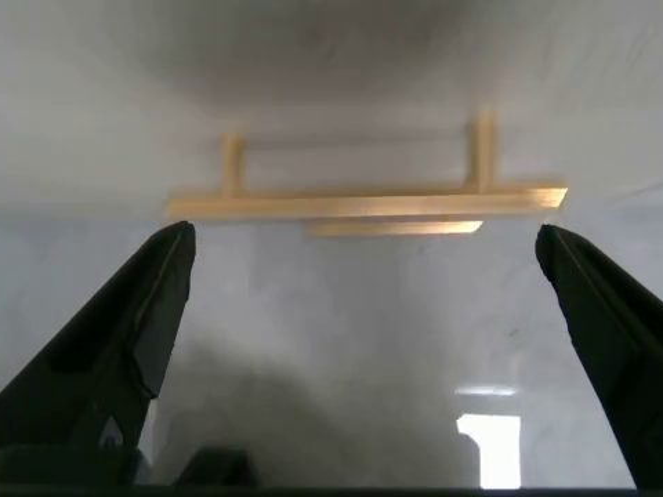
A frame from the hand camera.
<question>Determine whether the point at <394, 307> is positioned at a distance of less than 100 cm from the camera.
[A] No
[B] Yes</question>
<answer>B</answer>
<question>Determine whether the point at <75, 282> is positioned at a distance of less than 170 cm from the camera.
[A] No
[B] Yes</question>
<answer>B</answer>
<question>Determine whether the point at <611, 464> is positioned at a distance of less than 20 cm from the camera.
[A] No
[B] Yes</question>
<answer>A</answer>
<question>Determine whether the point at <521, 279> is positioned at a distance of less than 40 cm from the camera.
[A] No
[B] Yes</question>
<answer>A</answer>
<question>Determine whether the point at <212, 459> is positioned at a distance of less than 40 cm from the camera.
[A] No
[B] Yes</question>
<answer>A</answer>
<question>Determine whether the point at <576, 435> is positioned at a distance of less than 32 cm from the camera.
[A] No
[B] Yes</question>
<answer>A</answer>
